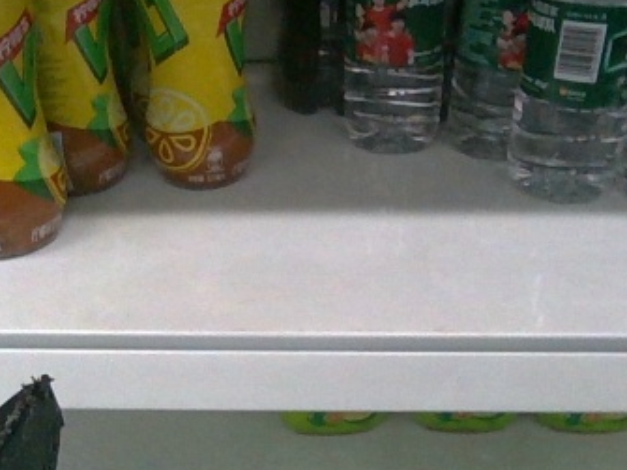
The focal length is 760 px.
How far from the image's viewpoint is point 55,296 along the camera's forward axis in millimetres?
355

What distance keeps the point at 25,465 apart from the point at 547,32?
14.86 inches

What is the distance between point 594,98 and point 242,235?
0.661ft

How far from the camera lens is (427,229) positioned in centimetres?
41.6

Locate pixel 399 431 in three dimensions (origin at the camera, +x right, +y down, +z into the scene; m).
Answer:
(0.070, 0.162, 0.619)

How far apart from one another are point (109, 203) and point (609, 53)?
0.28 metres

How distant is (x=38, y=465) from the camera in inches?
3.59

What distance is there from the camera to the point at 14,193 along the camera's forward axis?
361 millimetres

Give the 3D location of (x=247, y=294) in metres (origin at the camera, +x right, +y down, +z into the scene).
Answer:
(-0.032, 0.029, 0.361)

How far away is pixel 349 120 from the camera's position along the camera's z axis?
507 mm

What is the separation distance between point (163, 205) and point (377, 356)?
170 millimetres

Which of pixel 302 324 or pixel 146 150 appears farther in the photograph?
pixel 146 150

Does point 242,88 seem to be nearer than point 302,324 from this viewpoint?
No

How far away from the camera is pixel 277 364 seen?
0.33 meters

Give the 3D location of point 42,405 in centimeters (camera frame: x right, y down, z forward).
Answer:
(-3.4, 2.1, 9.3)

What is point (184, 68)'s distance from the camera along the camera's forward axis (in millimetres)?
411

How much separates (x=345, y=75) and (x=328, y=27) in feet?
0.13

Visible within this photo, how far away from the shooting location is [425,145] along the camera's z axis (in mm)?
506

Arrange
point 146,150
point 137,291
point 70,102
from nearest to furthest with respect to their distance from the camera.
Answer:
1. point 137,291
2. point 70,102
3. point 146,150

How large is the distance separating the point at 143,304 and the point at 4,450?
0.896 feet

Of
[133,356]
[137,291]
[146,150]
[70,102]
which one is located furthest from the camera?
[146,150]

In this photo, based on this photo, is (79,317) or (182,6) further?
(182,6)

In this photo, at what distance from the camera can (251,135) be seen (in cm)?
45.3
